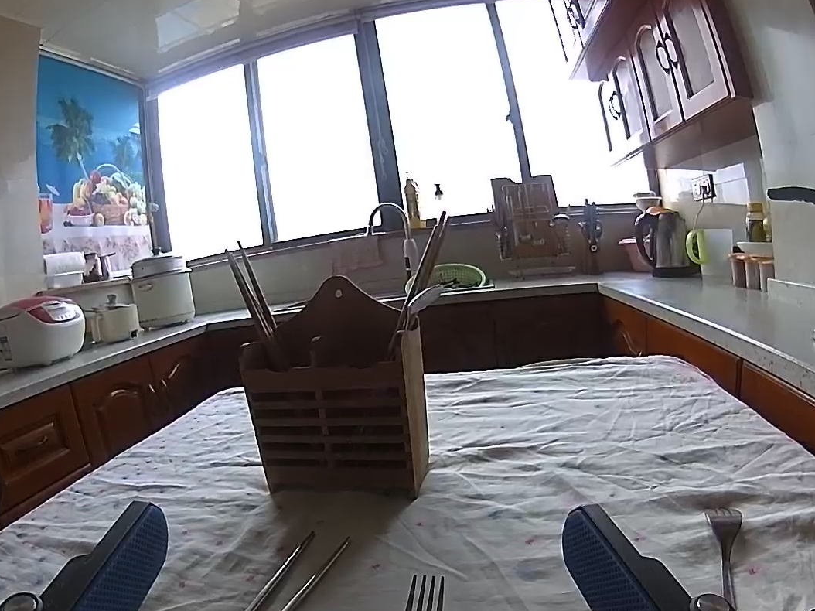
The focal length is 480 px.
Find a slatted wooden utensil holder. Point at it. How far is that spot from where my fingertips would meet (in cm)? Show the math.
Where the fingertips would meet: at (366, 498), depth ≈ 12.9 cm
Slatted wooden utensil holder: at (345, 421), depth ≈ 39.2 cm
Forward = object depth − fingertip depth = 39.2 − 12.9 = 26.3 cm
Right of the fingertips ≈ -1.5 cm
Down from the fingertips ≈ 0.8 cm
Straight-line distance = √(forward² + right² + down²) = √(26.3² + (-1.5)² + 0.8²) = 26.4 cm
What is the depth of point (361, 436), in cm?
39.1
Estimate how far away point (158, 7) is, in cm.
157.2
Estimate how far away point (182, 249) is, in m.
2.58
